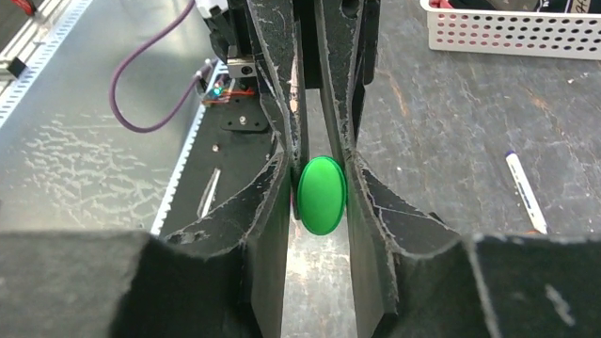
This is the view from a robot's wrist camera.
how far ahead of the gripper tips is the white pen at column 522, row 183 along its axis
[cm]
14.1 centimetres
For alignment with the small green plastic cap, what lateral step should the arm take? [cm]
0.2 centimetres right
